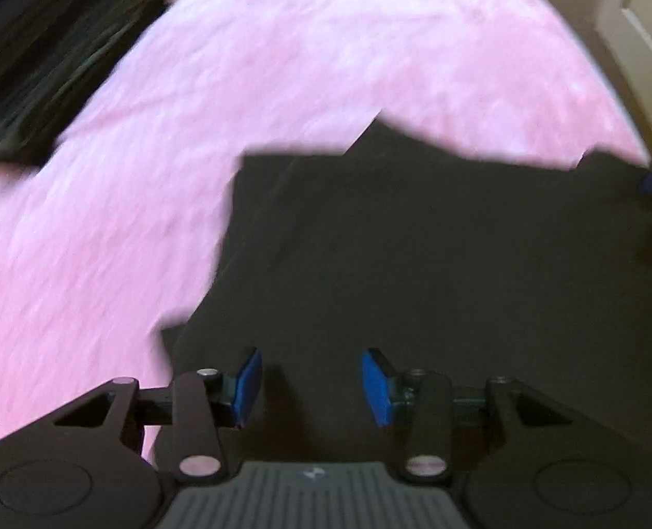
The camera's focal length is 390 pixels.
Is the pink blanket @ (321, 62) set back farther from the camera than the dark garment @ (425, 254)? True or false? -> True.
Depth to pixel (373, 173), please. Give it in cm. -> It's about 23.6 centimeters away.
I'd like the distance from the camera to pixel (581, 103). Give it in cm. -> Depth: 28.2 centimeters.
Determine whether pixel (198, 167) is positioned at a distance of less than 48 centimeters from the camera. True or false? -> True.
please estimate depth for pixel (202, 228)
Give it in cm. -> The depth is 26.1 centimeters.
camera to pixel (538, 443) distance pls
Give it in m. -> Around 0.063 meters.
